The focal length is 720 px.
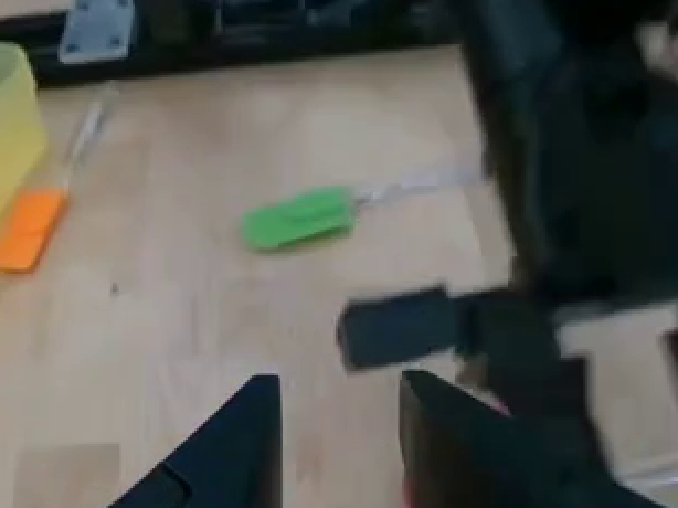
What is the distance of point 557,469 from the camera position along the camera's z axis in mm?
75

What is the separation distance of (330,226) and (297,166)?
6.1 cm

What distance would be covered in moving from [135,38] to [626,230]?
0.41m

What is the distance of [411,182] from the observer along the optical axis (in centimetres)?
43.1

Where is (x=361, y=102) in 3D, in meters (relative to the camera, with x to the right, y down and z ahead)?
(0.013, -0.100, 0.482)

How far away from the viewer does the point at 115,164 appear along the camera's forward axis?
0.45 metres

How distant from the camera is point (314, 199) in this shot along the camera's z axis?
41.3 centimetres

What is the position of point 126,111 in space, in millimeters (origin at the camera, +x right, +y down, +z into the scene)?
(-148, -99, 488)

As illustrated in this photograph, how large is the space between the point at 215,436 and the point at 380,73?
1.461 feet

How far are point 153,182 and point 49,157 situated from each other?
0.08 m

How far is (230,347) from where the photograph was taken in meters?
0.36

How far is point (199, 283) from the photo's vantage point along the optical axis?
386 millimetres

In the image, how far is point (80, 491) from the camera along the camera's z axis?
311 millimetres

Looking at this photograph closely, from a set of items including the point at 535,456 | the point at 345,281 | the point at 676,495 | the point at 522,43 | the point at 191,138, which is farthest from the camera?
the point at 191,138

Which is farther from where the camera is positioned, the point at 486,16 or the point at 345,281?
the point at 345,281

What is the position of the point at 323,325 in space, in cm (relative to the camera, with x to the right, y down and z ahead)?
(-0.9, 3.7, 36.6)

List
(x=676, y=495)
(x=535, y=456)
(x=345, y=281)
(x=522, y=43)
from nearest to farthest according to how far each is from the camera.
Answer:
(x=535, y=456)
(x=522, y=43)
(x=676, y=495)
(x=345, y=281)

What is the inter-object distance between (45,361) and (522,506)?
1.108ft

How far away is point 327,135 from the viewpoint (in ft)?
1.51

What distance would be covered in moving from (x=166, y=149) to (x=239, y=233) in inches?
3.66

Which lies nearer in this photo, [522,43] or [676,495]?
[522,43]

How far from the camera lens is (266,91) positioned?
1.622 ft

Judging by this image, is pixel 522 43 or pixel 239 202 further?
pixel 239 202
